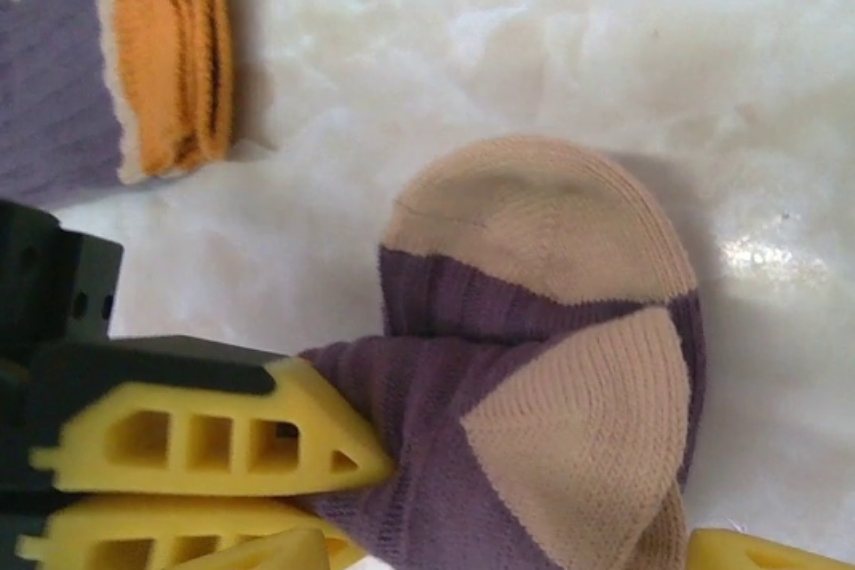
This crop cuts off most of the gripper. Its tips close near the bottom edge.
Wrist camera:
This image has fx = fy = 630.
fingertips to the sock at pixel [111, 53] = 22.9 cm
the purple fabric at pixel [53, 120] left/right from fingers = 17.8 cm left
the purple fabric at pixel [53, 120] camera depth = 24.6 cm
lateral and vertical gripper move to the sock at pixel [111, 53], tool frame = 13.9 cm left, then 6.3 cm up
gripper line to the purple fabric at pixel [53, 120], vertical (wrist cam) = 3.8 cm up
